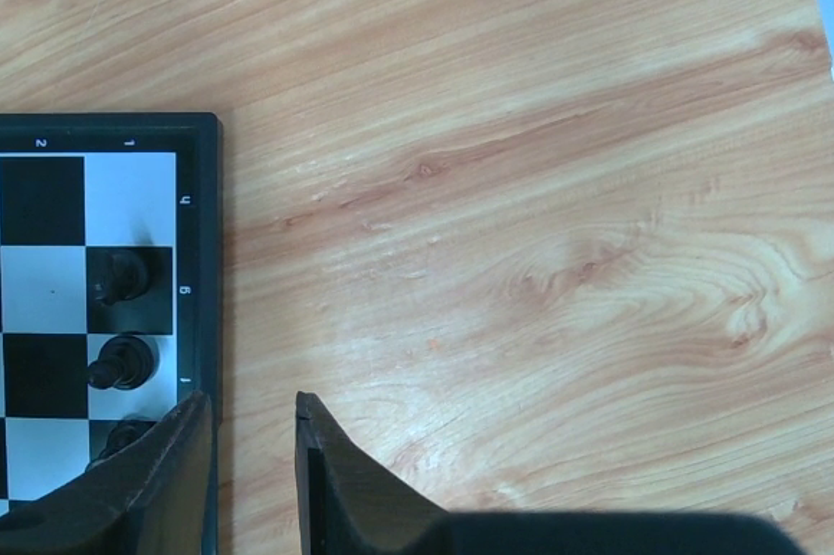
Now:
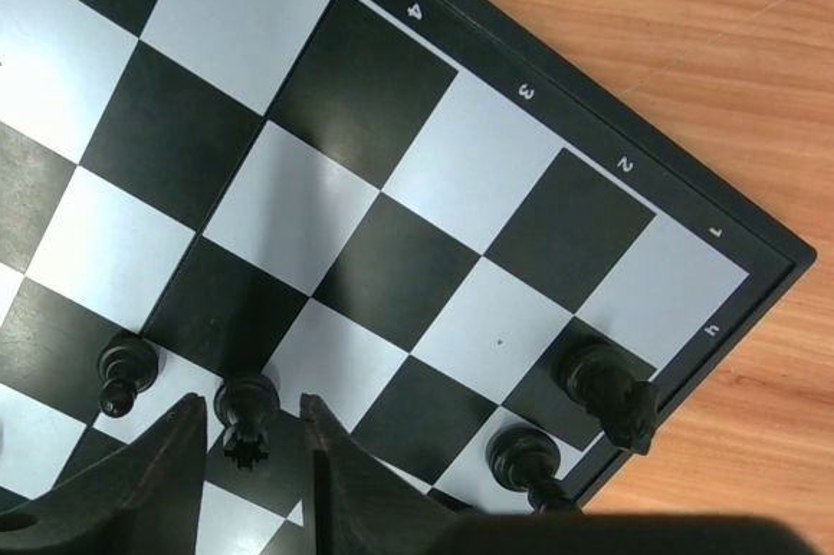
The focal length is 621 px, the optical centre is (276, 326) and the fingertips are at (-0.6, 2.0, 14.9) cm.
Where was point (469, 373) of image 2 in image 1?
[49, 322]
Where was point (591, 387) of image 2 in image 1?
[122, 287]
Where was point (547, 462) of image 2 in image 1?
[142, 355]
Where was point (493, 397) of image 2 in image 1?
[78, 330]
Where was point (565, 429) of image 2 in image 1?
[147, 325]
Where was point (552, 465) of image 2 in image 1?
[148, 354]
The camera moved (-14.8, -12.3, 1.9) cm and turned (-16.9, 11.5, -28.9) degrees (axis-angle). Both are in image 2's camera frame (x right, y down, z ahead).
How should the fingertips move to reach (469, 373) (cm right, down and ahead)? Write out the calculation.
Match in image 1: (49, 322)
Lens distortion: small
Without the rotation = (49, 322) rotated by (16.9, -11.5, 28.9) degrees = (-38, -38)
Shift in x = -38 - 469 = -507 px
Pixels from centre = -38 - 276 = -314 px
Depth = (focal length * move right - pixels from centre * move ahead) / shift = (621 * (-14.8) - (-314) * 1.9) / (-507) = (-9190.8 - (-596.6)) / (-507) = -8594.2 / (-507) = 17.0 cm
Right of the camera = (x - centre x) * depth / focal length = (469 - 276) * 17.0 / 621 = 5.3 cm
Down from the camera = (y - centre y) * depth / focal length = (373 - 326) * 17.0 / 621 = 1.3 cm
From the fingertips = (right, down, depth) - fingertips = (5.3, 1.3, 17.0) - (-0.6, 2.0, 14.9) = (5.9, -0.7, 2.1) cm
Is that point where the fingertips would close? no
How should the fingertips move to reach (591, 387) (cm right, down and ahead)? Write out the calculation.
Match in image 1: (122, 287)
Lens distortion: small
Without the rotation = (122, 287) rotated by (16.9, -11.5, 28.9) degrees = (61, -27)
Shift in x = 61 - 591 = -530 px
Pixels from centre = 61 - 276 = -215 px
Depth = (focal length * move right - pixels from centre * move ahead) / shift = (621 * (-14.8) - (-215) * 1.9) / (-530) = (-9190.8 - (-408.5)) / (-530) = -8782.3 / (-530) = 16.6 cm
Right of the camera = (x - centre x) * depth / focal length = (591 - 276) * 16.6 / 621 = 8.4 cm
Down from the camera = (y - centre y) * depth / focal length = (387 - 326) * 16.6 / 621 = 1.6 cm
From the fingertips = (right, down, depth) - fingertips = (8.4, 1.6, 16.6) - (-0.6, 2.0, 14.9) = (9.0, -0.4, 1.7) cm
Is that point where the fingertips would close? no
